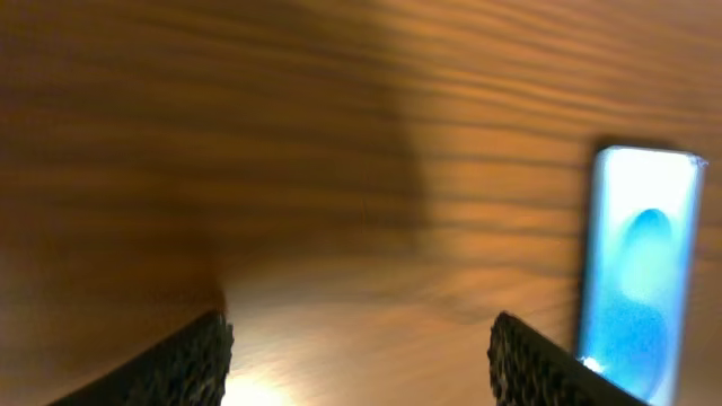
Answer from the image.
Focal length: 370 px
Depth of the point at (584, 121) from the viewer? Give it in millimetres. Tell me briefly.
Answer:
Roughly 160 mm.
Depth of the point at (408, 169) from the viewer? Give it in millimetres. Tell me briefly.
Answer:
Roughly 124 mm.
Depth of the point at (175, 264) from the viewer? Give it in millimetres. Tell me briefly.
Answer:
Roughly 95 mm.
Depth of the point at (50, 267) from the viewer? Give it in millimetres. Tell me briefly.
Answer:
Roughly 84 mm.
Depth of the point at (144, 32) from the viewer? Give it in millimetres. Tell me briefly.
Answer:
Roughly 88 mm.
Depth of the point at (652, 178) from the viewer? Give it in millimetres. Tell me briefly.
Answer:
Roughly 176 mm.
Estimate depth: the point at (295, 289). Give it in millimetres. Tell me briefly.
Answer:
Depth: 110 mm.
